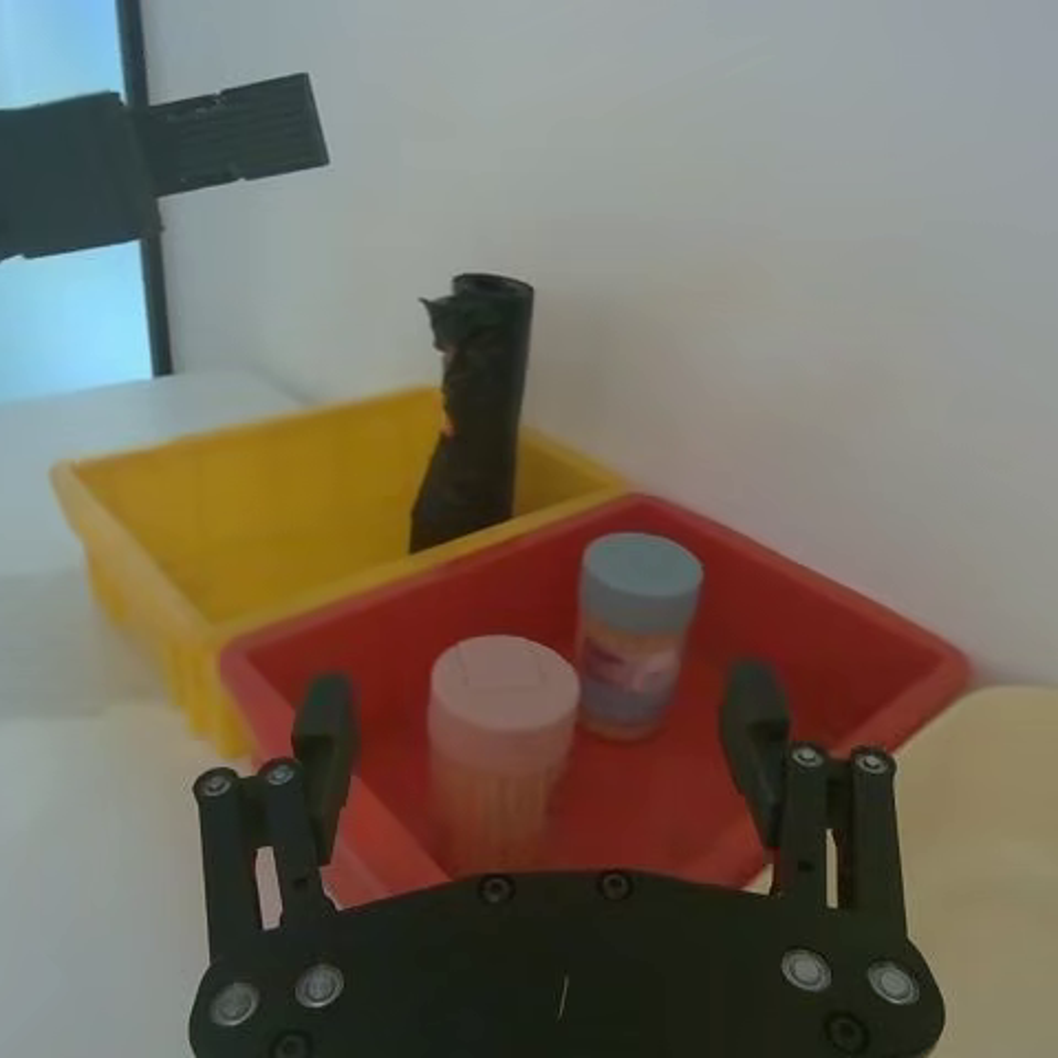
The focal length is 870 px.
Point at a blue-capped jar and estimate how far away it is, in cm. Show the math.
Position in the image: (642, 583)
Edge pixels: (625, 739), (646, 533)
Apparent span = √((646 - 625)² + (739 - 533)²) = 207 px
Real span ≈ 8.9 cm
Distance from the camera = focal length × real span / apparent span = 870 × 8.9 / 207 = 37.4 cm
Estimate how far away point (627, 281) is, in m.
0.43
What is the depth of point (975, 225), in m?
0.30
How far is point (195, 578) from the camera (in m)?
0.47
